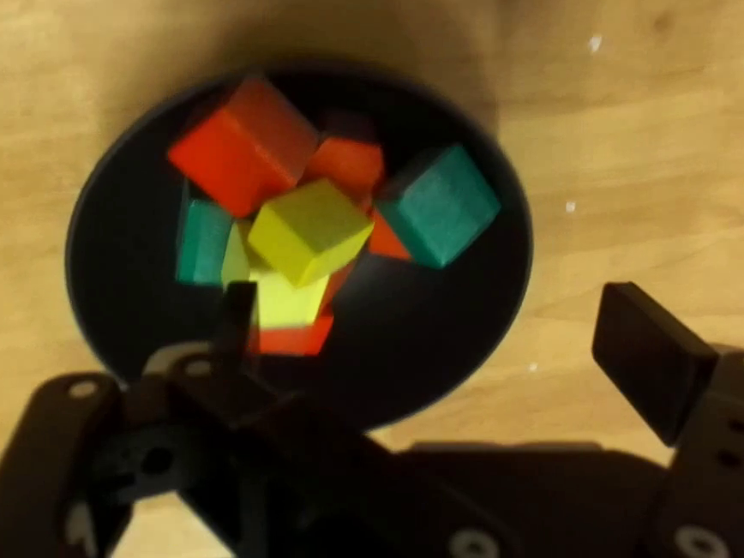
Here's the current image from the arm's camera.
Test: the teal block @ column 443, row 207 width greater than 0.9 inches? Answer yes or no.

Yes.

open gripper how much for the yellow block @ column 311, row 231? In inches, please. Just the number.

1.6

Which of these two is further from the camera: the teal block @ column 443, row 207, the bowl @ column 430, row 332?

bowl

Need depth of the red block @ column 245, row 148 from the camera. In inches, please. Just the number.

8.5

